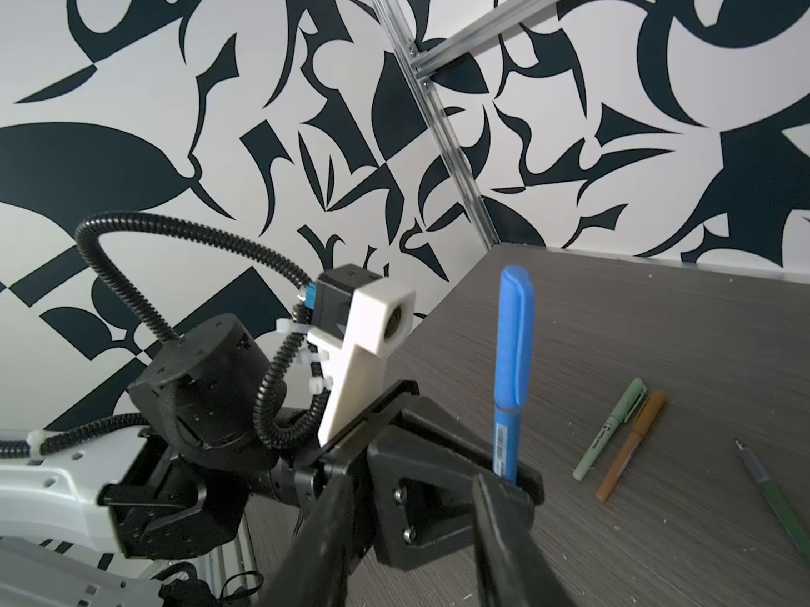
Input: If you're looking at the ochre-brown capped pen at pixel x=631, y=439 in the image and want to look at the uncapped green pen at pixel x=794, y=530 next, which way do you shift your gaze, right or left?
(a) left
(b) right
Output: b
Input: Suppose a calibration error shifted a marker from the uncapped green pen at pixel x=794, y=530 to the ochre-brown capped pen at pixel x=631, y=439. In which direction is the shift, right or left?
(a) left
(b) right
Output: a
